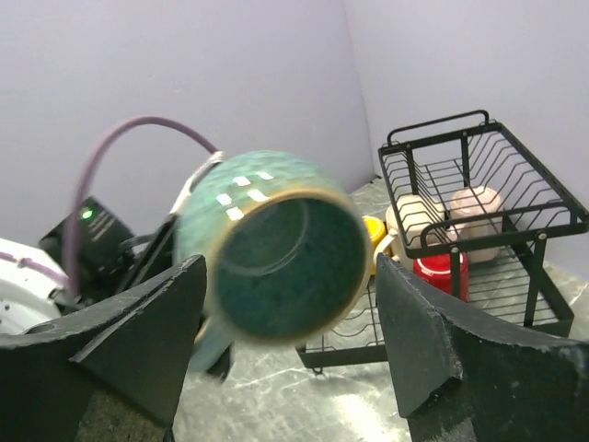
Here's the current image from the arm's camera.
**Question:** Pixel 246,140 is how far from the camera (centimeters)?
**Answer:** 83.1 cm

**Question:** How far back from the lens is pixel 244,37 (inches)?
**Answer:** 29.0 in

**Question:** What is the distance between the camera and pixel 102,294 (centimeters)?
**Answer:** 31.9 cm

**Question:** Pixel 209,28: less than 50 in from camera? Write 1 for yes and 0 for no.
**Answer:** 1

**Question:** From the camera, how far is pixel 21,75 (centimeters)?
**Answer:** 59.2 cm

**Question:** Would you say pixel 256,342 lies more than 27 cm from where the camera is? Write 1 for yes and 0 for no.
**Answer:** 0

